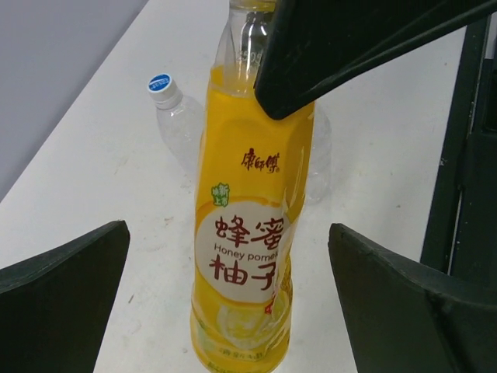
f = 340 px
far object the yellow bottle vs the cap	The cap
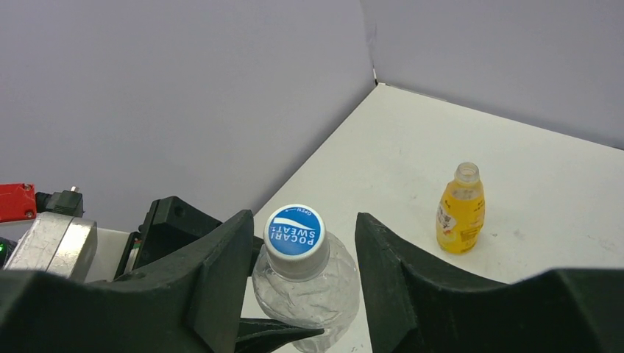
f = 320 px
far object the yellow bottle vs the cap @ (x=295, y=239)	The yellow bottle
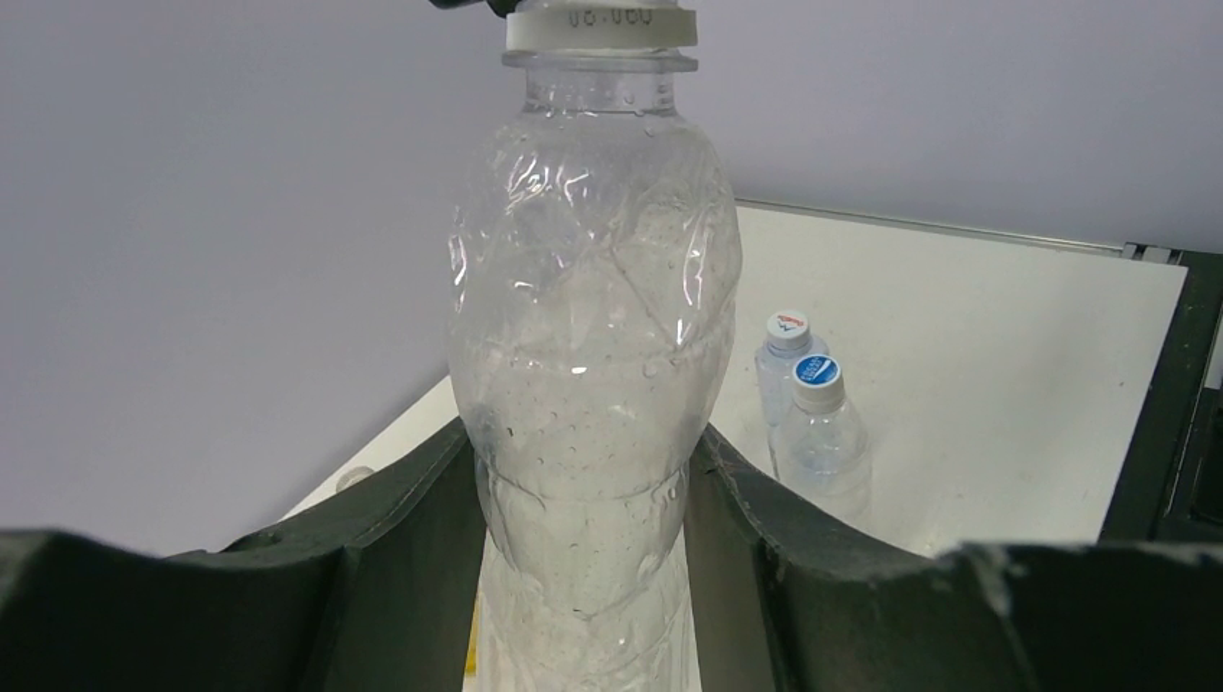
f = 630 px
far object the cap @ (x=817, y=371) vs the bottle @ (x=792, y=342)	The bottle
